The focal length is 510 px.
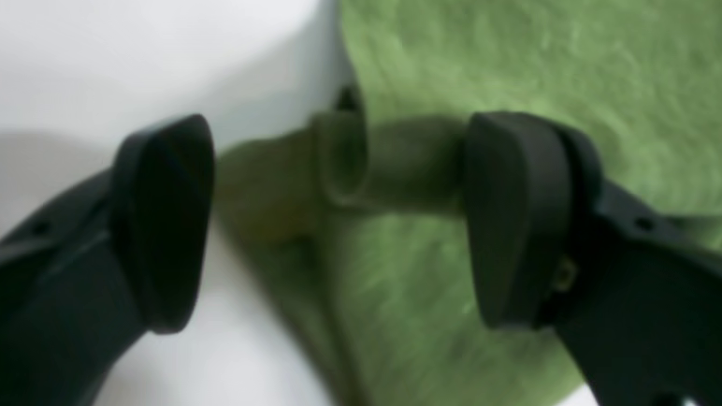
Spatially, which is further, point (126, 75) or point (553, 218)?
point (126, 75)

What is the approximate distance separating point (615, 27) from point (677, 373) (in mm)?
128

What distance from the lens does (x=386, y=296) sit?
139mm

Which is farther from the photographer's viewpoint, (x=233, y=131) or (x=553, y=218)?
(x=233, y=131)

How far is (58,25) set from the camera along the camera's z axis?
0.146 metres

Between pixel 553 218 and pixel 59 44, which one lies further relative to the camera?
pixel 59 44

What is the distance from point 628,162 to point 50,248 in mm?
137

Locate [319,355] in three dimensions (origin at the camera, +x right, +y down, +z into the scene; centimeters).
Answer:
(-1.2, 4.3, 14.6)

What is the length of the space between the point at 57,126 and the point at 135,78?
0.085ft

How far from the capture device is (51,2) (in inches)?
5.75

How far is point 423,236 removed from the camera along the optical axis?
5.30 inches

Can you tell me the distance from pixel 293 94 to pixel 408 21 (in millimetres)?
42

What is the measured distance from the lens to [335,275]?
139 mm

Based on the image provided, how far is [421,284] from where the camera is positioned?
0.449 feet

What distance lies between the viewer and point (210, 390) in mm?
144

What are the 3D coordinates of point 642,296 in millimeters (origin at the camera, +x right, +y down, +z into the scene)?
(39, 13, 72)

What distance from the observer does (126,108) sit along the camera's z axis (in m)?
0.147

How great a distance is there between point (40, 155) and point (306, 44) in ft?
0.274

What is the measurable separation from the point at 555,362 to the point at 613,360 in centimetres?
8.0

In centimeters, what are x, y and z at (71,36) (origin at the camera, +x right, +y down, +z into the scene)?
(-8.6, -4.9, 14.6)

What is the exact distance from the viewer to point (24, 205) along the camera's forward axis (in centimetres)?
14.0
